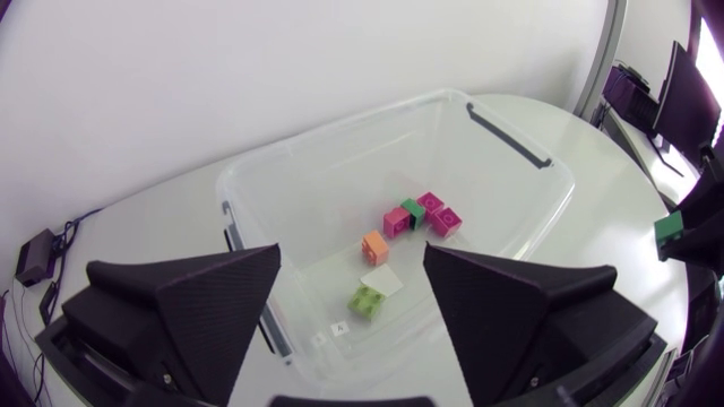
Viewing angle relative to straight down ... 38 degrees
